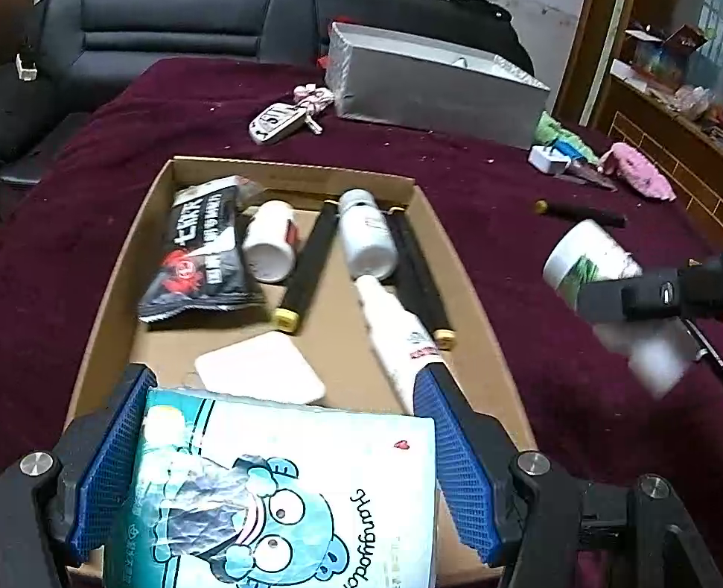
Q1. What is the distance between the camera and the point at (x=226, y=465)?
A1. The estimated depth of the point at (x=226, y=465) from the camera is 9.0 centimeters.

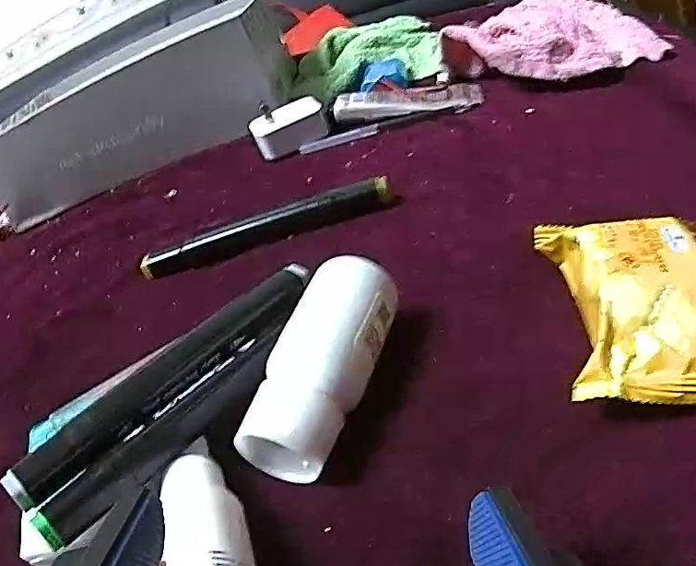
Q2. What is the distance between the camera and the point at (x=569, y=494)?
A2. The estimated depth of the point at (x=569, y=494) from the camera is 14.3 centimeters.

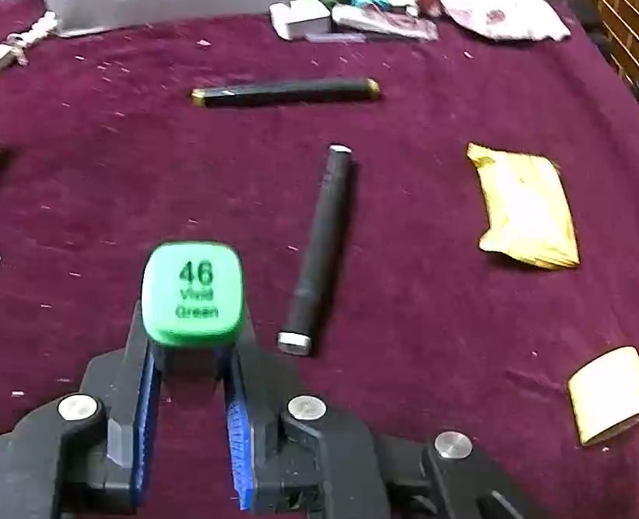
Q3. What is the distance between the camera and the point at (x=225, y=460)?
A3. The estimated depth of the point at (x=225, y=460) from the camera is 20.0 centimeters.

